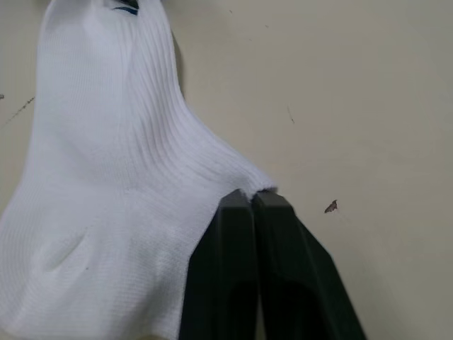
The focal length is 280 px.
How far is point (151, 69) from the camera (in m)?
0.13
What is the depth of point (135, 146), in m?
0.11
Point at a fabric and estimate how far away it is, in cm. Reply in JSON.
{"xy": [126, 177], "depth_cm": 10.6}
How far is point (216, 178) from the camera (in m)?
0.10
